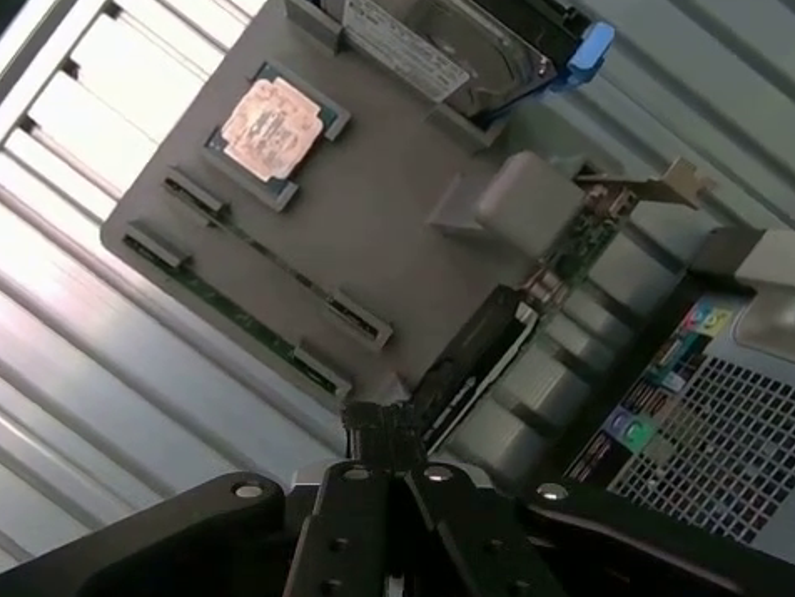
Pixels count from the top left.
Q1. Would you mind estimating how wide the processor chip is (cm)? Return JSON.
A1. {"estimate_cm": 4.4}

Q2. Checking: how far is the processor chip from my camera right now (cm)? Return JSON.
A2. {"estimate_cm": 34.7}

